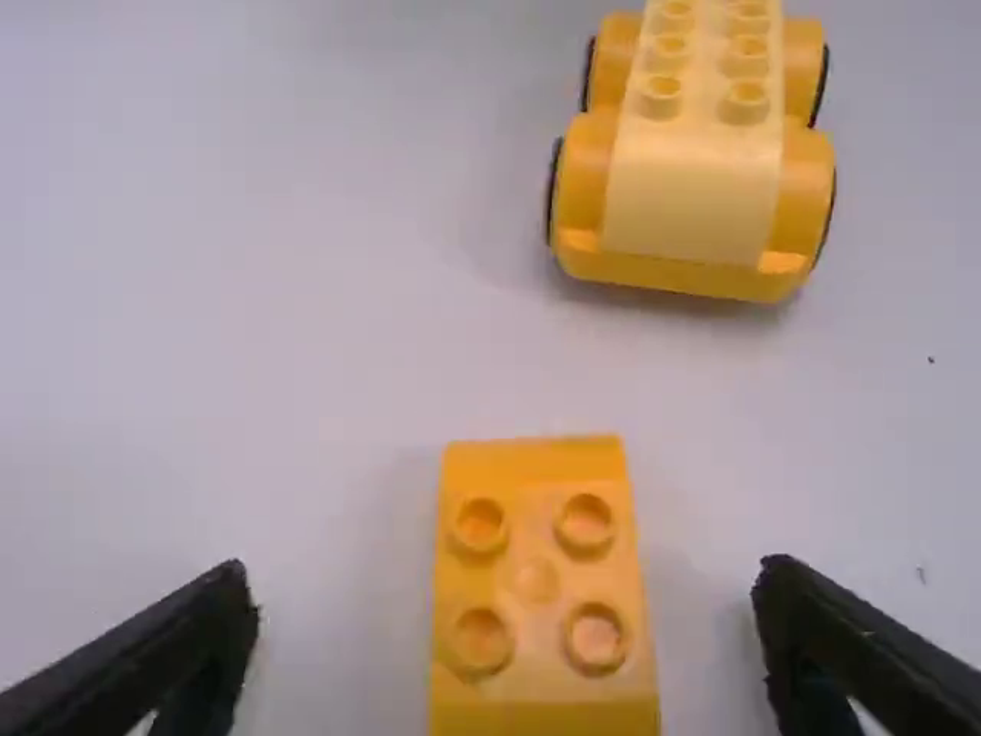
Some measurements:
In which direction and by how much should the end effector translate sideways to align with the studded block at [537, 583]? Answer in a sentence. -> Compared with the fingertips, the studded block at [537, 583] sits off to the side by 0.2 inches to the right.
